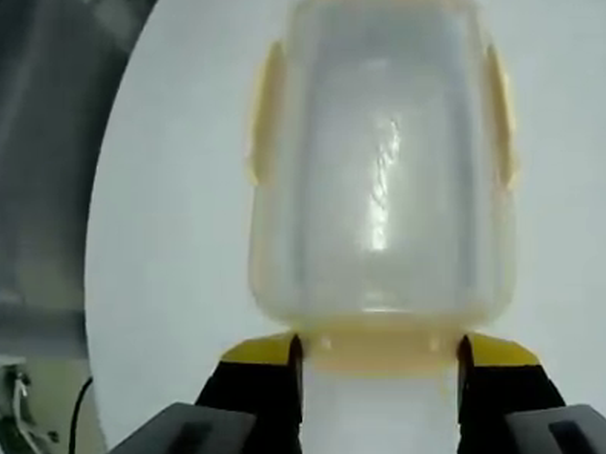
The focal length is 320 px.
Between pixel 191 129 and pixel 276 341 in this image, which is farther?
pixel 191 129

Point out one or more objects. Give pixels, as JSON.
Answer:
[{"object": "chair", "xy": [19, 126]}, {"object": "container", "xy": [378, 160]}]

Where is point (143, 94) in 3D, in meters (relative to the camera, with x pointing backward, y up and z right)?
(-0.256, 0.113, -0.153)

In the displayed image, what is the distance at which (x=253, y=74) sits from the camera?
23.0cm

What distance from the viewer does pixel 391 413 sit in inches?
6.86

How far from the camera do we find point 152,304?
22.2cm

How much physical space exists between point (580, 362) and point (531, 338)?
0.162 ft

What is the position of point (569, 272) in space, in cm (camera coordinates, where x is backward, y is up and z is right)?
(-15.7, -3.5, 16.8)

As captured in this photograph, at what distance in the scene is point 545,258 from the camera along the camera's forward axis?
16.3cm

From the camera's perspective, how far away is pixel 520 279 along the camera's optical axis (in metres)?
0.17

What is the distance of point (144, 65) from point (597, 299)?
1.399ft

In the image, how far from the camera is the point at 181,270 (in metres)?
0.22

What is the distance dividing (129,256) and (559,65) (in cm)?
37.5

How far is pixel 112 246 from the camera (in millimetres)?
239

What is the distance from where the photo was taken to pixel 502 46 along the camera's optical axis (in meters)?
0.19

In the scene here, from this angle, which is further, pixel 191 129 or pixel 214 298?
pixel 191 129

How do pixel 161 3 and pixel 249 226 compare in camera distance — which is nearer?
pixel 249 226

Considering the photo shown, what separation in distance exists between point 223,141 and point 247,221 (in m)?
0.06
